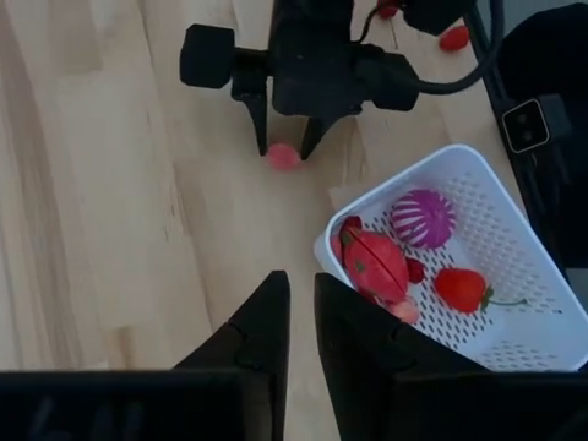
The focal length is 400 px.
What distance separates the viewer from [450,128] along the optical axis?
425mm

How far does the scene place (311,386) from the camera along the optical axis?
361mm

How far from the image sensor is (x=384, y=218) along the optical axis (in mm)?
391

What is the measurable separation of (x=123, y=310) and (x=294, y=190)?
0.633ft

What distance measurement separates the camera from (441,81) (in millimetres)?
431

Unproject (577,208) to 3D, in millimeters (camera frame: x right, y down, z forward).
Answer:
(289, -12, 424)

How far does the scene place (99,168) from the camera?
35.7cm

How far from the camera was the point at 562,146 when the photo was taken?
1.288 ft

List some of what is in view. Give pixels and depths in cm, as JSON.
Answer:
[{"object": "small red fruit", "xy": [461, 290], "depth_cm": 36.8}, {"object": "spiky magenta ball", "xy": [418, 219], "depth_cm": 36.3}]

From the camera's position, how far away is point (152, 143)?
0.369 meters

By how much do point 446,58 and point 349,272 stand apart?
26.2 cm

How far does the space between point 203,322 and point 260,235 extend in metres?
0.095

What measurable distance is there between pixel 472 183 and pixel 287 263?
0.578ft

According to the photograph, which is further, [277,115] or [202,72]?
[277,115]

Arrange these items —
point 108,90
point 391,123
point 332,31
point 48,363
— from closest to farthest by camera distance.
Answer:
point 332,31
point 48,363
point 108,90
point 391,123

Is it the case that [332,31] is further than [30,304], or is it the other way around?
[30,304]

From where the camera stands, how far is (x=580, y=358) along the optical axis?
12.50 inches

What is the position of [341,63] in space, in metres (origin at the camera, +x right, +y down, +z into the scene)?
(0.030, -0.102, 0.261)
